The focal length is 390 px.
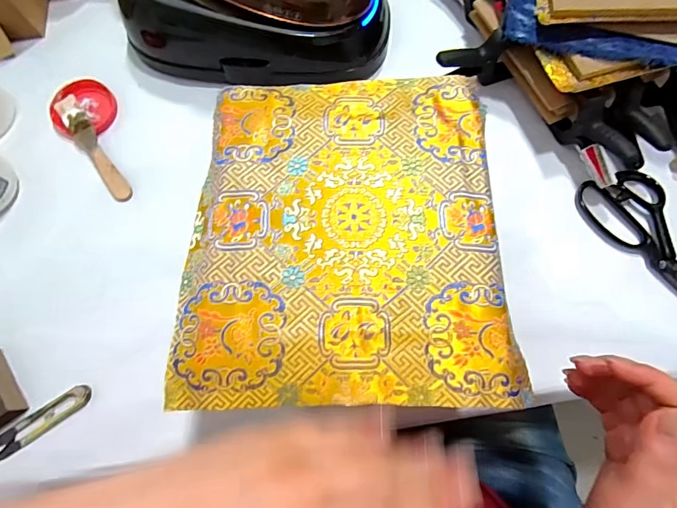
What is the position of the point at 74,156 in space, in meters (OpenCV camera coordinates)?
(-0.301, -0.111, 0.452)

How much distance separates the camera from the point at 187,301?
0.254 m

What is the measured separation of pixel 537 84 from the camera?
404 mm

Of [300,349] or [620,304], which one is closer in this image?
[300,349]

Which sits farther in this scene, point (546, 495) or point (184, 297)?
point (546, 495)

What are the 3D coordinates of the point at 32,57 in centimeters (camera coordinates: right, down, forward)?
(-37.4, -24.1, 48.5)

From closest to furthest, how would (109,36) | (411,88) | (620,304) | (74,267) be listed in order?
1. (411,88)
2. (620,304)
3. (74,267)
4. (109,36)

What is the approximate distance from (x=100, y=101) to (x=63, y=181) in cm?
10.1

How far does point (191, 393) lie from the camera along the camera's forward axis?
23.7cm

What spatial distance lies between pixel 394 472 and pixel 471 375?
7.4cm

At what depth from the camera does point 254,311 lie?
240 mm

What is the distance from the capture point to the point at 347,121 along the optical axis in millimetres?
278

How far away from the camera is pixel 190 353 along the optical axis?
9.45 inches

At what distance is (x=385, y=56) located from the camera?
47.7cm

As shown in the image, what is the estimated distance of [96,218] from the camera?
45.0 centimetres

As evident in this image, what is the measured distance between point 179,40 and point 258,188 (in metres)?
0.337

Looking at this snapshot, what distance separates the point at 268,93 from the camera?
11.42 inches

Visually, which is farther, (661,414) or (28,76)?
(28,76)

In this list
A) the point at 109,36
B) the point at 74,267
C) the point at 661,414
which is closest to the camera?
the point at 661,414

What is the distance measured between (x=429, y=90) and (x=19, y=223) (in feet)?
1.442

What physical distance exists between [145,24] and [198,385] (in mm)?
417

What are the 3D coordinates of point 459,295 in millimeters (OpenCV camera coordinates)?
(75, 26, 238)

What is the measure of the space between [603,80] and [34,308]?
61.1 centimetres
